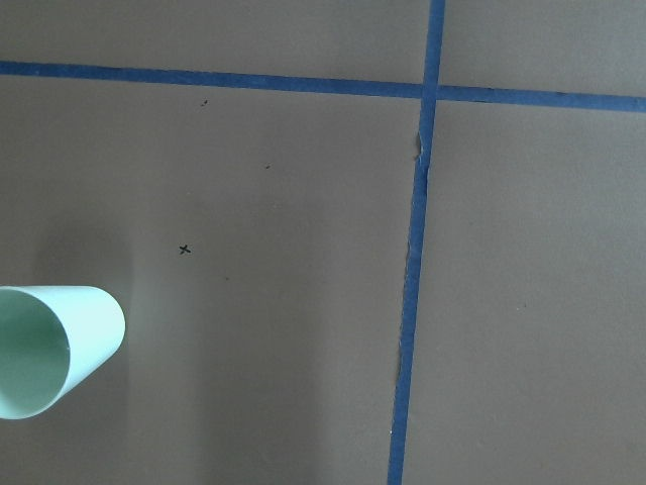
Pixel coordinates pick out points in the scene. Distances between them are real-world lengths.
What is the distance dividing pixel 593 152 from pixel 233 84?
0.251 metres

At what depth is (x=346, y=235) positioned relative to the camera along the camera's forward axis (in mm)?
328

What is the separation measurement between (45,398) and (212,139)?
194mm

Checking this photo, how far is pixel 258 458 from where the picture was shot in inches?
13.26

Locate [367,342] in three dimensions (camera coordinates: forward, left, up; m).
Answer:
(0.328, -0.031, -0.071)

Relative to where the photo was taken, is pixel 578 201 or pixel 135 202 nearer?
pixel 578 201

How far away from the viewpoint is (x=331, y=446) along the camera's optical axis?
0.333 meters

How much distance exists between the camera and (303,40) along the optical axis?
326mm

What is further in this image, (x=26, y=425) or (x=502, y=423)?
(x=26, y=425)

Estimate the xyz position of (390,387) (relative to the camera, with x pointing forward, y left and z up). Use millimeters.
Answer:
(328, -46, -103)

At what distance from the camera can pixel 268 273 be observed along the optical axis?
1.090ft

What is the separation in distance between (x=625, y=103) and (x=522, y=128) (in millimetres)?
69

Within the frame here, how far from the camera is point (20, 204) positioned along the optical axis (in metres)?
0.345

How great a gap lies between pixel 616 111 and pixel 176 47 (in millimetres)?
307

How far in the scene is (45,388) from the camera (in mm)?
290

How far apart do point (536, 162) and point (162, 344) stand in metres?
0.293

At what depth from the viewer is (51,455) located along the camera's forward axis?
1.142ft

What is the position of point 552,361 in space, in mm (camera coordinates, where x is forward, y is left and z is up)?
(320, -157, -82)

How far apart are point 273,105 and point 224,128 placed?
0.125 ft

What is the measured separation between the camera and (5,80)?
0.343 m

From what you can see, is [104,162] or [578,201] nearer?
[578,201]
